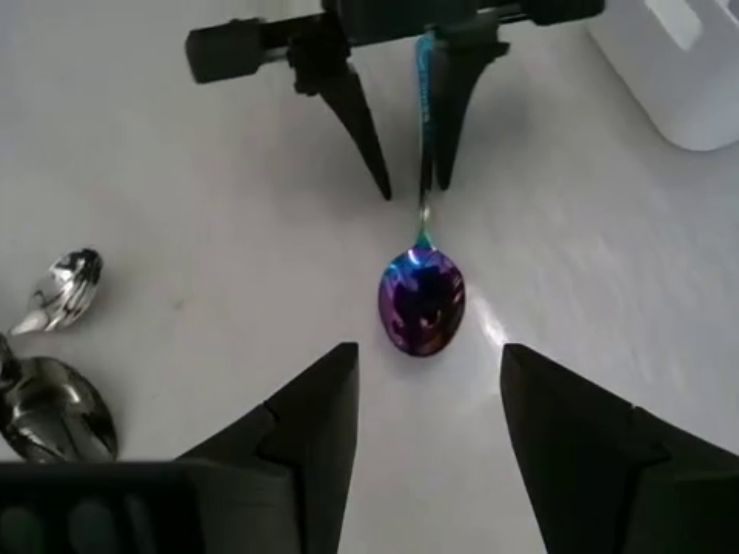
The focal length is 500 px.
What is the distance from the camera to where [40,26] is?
0.338 metres

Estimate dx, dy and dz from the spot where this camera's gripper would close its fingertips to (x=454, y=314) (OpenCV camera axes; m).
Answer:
(0.025, -0.002, 0.121)

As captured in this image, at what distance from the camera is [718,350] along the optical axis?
0.778ft

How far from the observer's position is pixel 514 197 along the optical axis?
27.2 centimetres

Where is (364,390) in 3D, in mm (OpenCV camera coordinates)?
(-3, 56, 246)

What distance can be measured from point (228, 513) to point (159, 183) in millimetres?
282

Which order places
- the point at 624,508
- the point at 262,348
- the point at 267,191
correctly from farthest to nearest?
the point at 267,191 > the point at 262,348 > the point at 624,508

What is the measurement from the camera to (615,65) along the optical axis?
0.290m

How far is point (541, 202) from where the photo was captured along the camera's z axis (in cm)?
27.0

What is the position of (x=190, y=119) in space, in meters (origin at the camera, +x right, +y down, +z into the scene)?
(-0.109, -0.096, 0.305)

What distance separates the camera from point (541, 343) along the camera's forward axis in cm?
24.6

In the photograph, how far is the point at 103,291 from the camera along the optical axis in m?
0.273

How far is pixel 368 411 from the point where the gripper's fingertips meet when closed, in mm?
142

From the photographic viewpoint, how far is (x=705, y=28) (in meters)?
0.222

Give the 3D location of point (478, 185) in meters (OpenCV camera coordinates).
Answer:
(0.061, -0.051, 0.276)

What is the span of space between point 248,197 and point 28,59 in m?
0.187

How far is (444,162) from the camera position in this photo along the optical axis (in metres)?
0.266

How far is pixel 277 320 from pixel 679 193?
0.228 metres

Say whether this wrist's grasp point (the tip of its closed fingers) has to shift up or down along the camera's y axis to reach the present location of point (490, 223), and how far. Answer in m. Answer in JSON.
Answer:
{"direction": "up", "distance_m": 0.048}

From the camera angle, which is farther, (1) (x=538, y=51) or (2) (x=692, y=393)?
(1) (x=538, y=51)

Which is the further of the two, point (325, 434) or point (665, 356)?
point (665, 356)

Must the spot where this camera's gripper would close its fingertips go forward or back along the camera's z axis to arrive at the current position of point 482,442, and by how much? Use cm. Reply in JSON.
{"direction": "forward", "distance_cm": 12.5}

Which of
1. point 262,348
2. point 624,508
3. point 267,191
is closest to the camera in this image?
point 624,508

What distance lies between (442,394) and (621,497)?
0.182 m

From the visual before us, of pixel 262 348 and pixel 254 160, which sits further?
pixel 254 160

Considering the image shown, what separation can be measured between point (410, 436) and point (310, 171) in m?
0.155

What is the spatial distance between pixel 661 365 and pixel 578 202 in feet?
0.309
